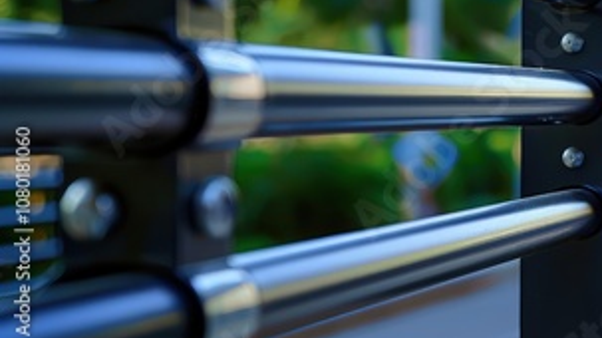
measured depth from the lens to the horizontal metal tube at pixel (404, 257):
1.9m
